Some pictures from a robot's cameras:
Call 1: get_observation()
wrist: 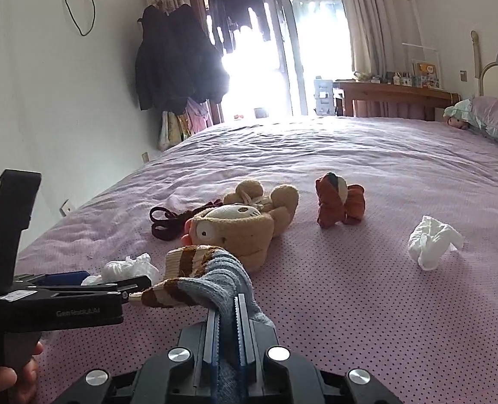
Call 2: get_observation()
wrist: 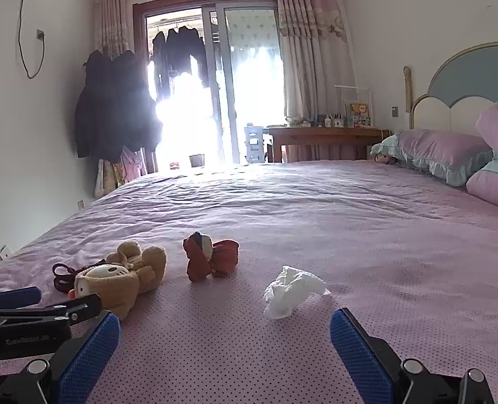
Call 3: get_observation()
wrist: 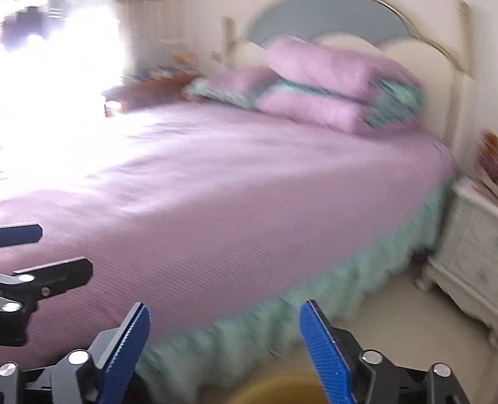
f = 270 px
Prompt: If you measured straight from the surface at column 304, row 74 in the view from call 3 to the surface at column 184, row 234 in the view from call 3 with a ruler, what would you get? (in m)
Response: 0.8 m or so.

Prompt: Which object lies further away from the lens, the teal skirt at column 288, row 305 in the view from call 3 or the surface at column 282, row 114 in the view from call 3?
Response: The more distant is the surface at column 282, row 114 in the view from call 3.

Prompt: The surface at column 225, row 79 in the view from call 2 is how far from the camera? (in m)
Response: Depth: 2.5 m.

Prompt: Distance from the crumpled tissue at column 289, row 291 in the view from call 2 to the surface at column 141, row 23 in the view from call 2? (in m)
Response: 3.0 m

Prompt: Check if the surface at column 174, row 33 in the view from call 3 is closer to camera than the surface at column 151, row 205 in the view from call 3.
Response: no

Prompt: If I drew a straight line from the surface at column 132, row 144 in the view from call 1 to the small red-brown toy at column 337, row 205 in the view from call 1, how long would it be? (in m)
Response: 2.0 m

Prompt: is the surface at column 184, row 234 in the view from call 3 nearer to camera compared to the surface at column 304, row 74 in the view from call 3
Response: yes

